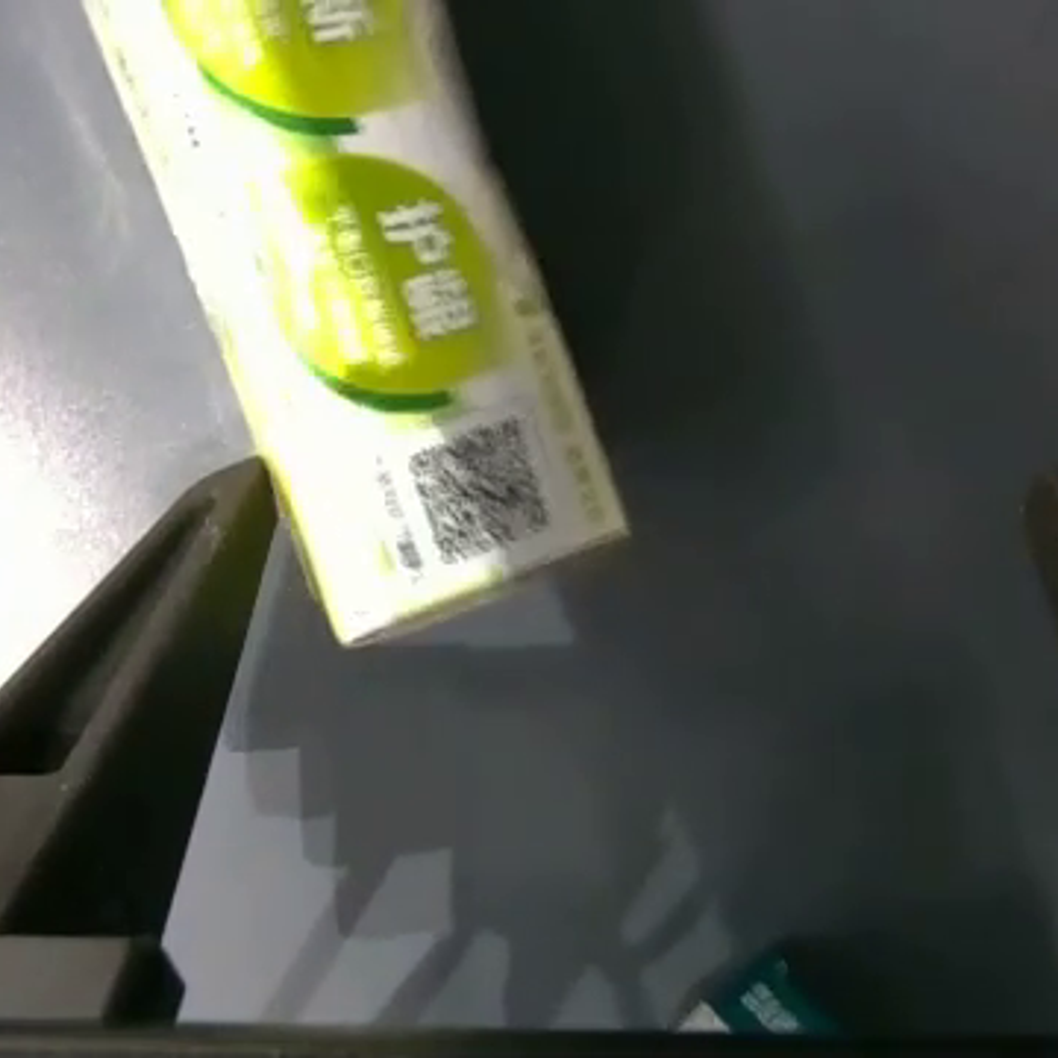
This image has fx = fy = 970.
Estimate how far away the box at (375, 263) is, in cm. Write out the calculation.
Real span ≈ 3.8 cm
Opposite edges: (215, 327), (510, 211)
Span in pixels = √((510 - 215)² + (327 - 211)²) = 317 px
Distance = focal length × real span / span in pixels = 970 × 3.8 / 317 = 11.6 cm
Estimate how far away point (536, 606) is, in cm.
17.3
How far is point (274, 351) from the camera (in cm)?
10.9
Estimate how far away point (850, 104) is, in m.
0.198
